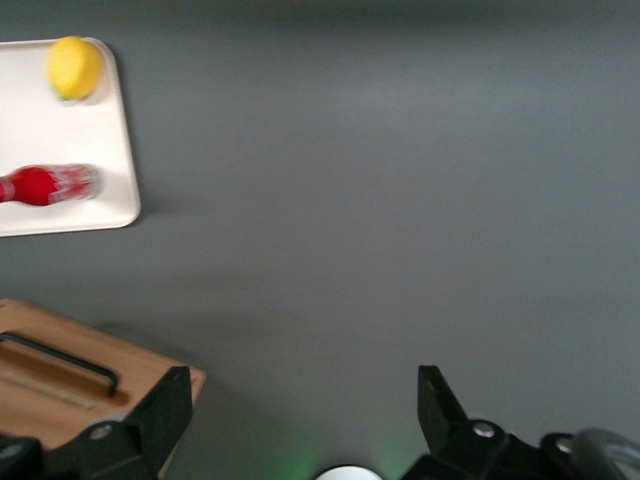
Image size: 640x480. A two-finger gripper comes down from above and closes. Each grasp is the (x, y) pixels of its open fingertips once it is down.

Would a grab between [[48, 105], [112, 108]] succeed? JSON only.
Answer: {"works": false, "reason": "slips"}

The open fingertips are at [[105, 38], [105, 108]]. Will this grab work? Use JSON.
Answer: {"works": false, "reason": "slips"}

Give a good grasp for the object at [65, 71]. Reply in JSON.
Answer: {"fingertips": [[79, 36], [83, 106]]}

